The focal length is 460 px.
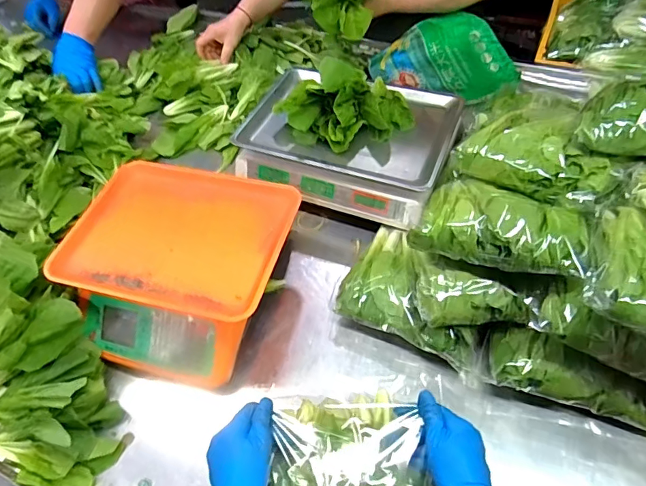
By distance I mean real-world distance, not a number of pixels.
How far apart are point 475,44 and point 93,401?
1.02 meters

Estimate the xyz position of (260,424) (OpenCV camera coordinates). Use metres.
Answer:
(-0.065, 0.188, 0.480)

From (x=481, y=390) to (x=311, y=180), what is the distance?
1.326ft

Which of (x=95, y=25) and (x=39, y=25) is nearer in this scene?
(x=95, y=25)

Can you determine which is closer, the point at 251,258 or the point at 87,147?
the point at 251,258

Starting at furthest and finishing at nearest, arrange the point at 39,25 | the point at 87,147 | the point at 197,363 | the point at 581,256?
the point at 39,25 → the point at 87,147 → the point at 197,363 → the point at 581,256

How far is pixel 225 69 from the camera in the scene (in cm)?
105.1

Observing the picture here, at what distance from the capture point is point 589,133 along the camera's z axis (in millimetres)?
544

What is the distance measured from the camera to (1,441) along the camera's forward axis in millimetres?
590

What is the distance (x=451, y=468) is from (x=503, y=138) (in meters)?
0.41

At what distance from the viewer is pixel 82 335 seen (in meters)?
0.63

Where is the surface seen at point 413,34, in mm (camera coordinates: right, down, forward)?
(205, -474, 1053)

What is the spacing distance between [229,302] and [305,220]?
266 mm

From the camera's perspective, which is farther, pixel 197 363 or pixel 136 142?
pixel 136 142

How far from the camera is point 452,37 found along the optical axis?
3.466 ft

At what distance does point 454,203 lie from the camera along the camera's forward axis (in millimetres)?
566

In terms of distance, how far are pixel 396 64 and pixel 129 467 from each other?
919 mm

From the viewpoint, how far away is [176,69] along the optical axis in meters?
1.00

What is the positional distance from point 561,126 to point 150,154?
718mm

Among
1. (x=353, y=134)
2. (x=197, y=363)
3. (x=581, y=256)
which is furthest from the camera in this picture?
(x=353, y=134)

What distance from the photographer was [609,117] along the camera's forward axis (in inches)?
21.23

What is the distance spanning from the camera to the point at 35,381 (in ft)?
1.94

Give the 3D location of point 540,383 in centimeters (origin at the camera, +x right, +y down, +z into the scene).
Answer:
(25.9, 16.7, 55.1)
